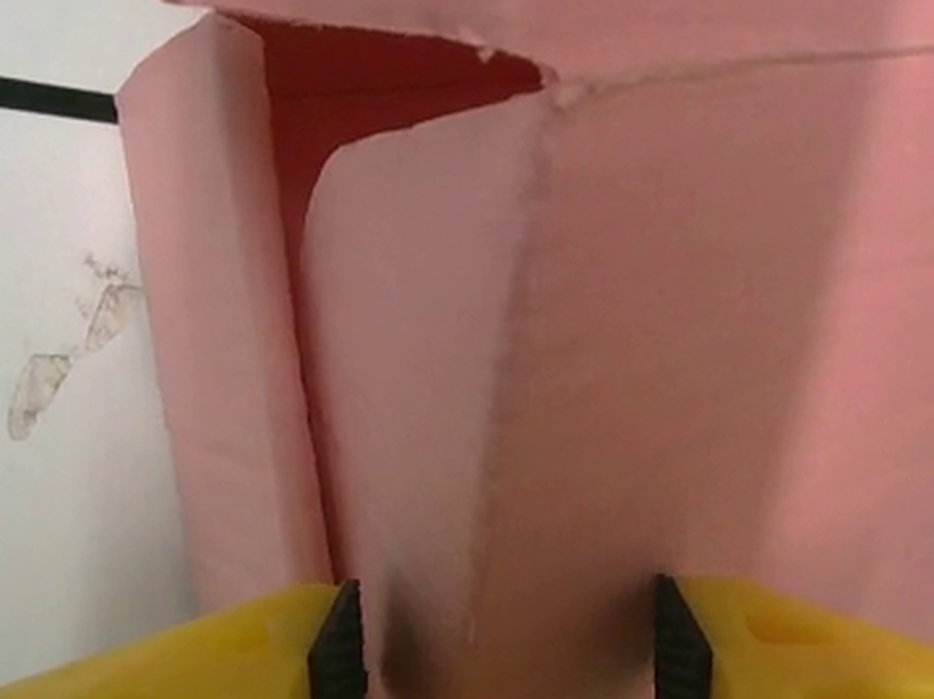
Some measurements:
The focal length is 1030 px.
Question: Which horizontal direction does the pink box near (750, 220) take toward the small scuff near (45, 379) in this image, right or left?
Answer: left

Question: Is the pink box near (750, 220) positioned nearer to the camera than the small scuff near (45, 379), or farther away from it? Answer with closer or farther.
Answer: closer

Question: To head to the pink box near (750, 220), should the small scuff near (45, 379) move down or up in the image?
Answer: up

